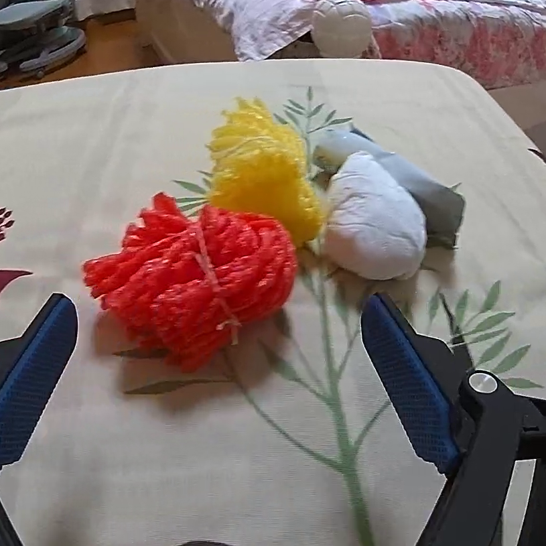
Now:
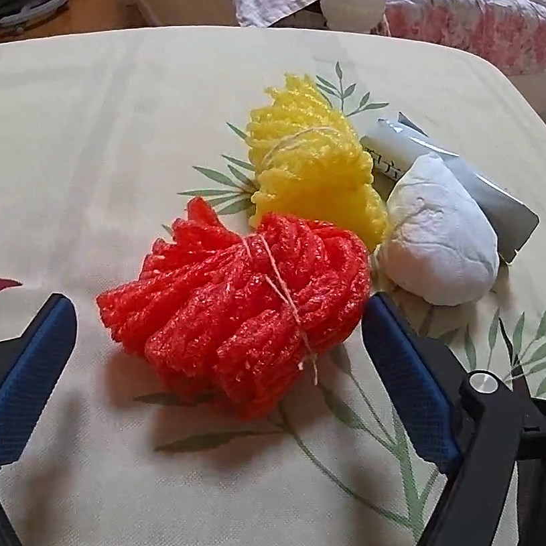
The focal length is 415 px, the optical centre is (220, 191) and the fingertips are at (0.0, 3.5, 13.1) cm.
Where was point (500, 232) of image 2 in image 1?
[433, 215]
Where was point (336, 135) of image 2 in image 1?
[270, 142]
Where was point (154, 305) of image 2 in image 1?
[120, 272]
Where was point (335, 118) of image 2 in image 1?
[275, 129]
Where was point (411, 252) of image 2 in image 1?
[340, 233]
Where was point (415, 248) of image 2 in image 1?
[343, 230]
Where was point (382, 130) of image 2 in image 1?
[331, 139]
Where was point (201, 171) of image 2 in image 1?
[180, 184]
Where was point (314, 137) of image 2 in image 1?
[252, 145]
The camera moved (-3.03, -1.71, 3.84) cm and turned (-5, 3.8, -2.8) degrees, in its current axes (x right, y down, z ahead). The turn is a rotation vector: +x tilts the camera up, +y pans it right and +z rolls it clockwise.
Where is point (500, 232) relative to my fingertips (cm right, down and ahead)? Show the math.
Match in image 1: (433, 215)
Lens distortion: too large to triangulate
Estimated depth ≈ 14.6 cm
Right of the camera ≈ 11.9 cm
Down from the camera ≈ 1.8 cm
From the fingertips = (right, down, depth) − fingertips = (11.9, 1.8, 14.6) − (0.0, 3.5, 13.1) = (11.9, -1.7, 1.5) cm
Between the fingers? no
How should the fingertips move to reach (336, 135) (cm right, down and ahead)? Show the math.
Match in image 1: (270, 142)
Lens distortion: small
Without the rotation = (270, 142) rotated by (5, -3.8, 2.8) degrees = (246, 107)
Disparity in x = 246 − 336 = -90 px
Pixels from centre = 246 − 220 = 26 px
Depth = (focal length × move right − pixels from centre × move ahead) / disparity = (415 × (-3.03) − 26 × 3.84) / (-90) = (-1257.45 − 99.84) / (-90) = -1357.29 / (-90) = 15.1 cm
Right of the camera ≈ 4.4 cm
Down from the camera ≈ -2.1 cm
From the fingertips = (right, down, depth) − fingertips = (4.4, -2.1, 15.1) − (0.0, 3.5, 13.1) = (4.4, -5.6, 2.0) cm
Between the fingers? no
